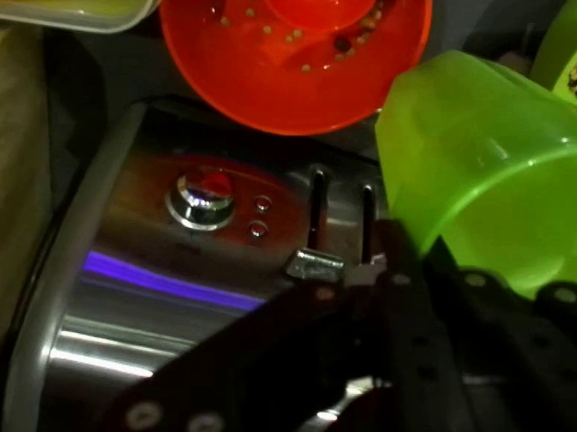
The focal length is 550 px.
camera proximity the spot at column 19, row 167 vs the spot at column 437, row 163:
the spot at column 437, row 163
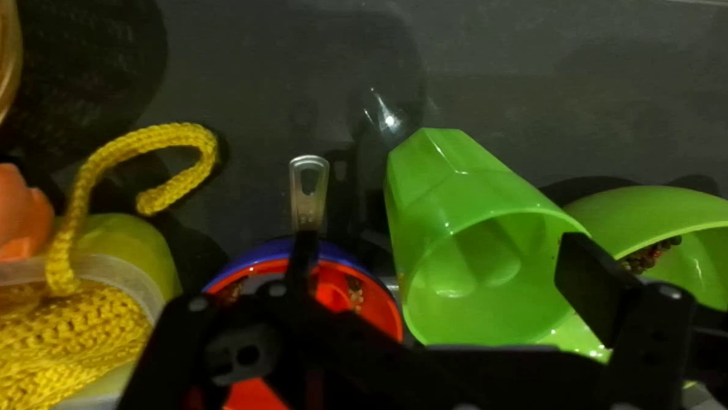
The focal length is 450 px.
camera proximity the spot at column 482, row 88 vs the spot at column 138, row 35:
the spot at column 138, row 35
